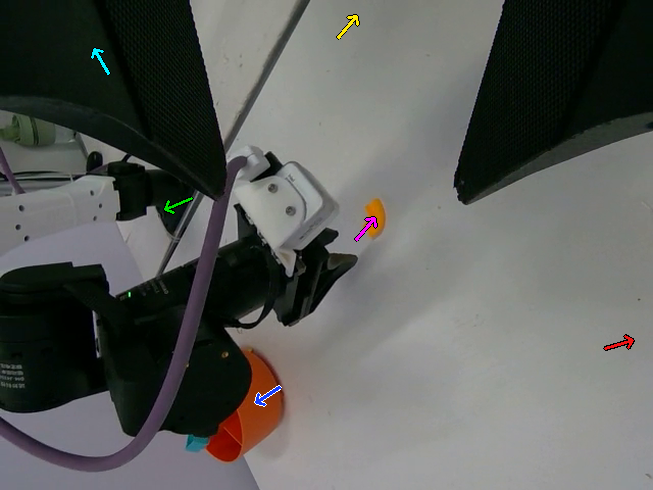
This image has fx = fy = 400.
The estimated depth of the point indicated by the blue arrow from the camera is 57 centimeters.
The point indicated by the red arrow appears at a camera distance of 30 centimeters.
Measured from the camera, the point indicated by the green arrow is 75 centimeters away.
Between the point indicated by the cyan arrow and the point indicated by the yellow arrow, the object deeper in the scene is the point indicated by the yellow arrow.
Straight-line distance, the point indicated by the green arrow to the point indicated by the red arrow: 71 centimeters.
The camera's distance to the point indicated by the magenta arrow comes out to 44 centimeters.
